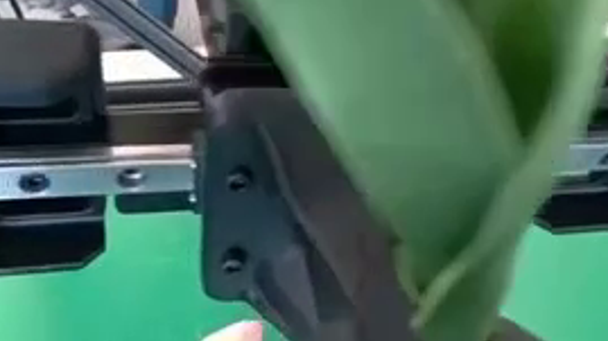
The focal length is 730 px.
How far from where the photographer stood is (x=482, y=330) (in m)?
0.096

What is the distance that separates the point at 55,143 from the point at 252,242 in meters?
0.042

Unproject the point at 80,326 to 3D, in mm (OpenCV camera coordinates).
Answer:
(-145, 102, 472)

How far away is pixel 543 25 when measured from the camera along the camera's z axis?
0.258 ft

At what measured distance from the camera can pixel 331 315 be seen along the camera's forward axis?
13.7 cm

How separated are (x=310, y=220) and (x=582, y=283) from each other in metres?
0.378

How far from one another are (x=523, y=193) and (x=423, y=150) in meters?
0.013

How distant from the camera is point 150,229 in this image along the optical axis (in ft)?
1.823

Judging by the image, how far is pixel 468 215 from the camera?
0.089m

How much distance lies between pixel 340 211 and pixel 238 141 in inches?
1.01

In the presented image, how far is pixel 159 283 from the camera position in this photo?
50.0 centimetres

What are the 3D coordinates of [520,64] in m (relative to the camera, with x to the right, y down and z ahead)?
(0.024, -0.012, 0.082)

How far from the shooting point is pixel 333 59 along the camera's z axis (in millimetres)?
80

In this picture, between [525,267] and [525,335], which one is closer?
[525,335]

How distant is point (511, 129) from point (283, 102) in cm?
6.2

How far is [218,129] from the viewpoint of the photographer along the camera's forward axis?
5.58 inches

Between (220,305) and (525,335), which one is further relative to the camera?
(220,305)

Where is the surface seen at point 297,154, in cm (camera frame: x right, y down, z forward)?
(-0.1, -0.3, 13.4)

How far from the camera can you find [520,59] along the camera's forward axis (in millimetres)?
82
